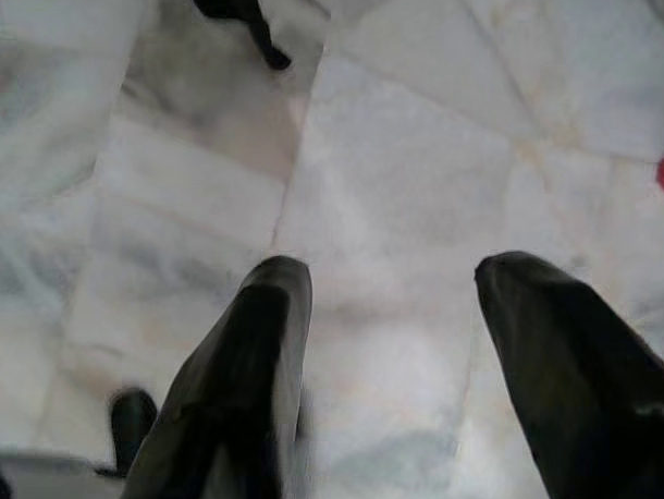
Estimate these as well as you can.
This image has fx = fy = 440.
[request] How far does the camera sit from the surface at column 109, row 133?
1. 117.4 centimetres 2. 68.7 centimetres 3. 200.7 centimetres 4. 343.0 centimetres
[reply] 2
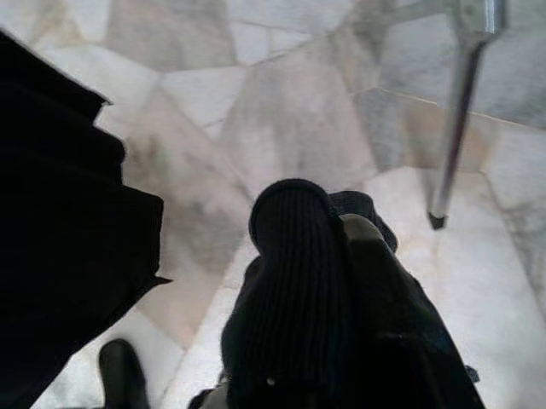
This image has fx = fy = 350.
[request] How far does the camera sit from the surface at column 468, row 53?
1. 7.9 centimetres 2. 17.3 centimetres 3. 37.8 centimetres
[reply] 3
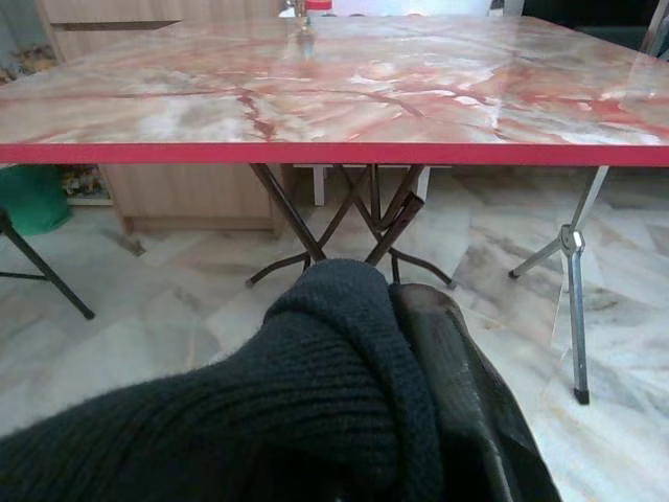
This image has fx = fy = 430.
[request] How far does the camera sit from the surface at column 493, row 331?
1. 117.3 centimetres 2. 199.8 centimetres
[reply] 1
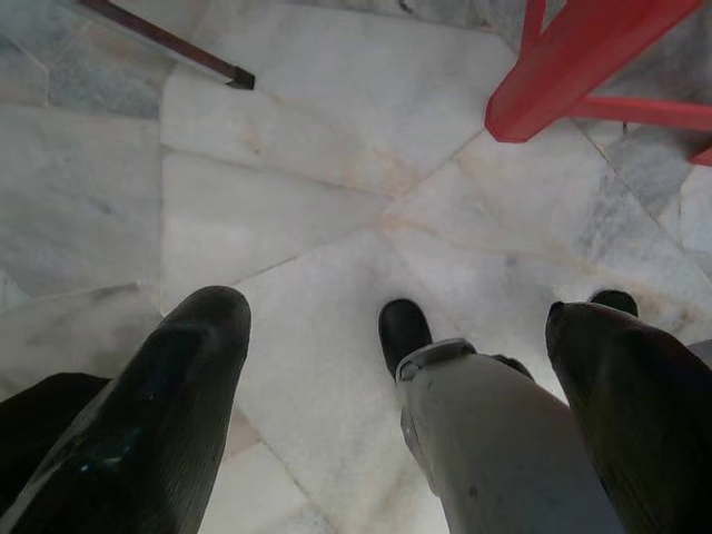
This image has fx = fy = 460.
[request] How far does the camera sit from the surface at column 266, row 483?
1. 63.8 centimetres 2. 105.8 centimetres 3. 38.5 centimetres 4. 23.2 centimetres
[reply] 1
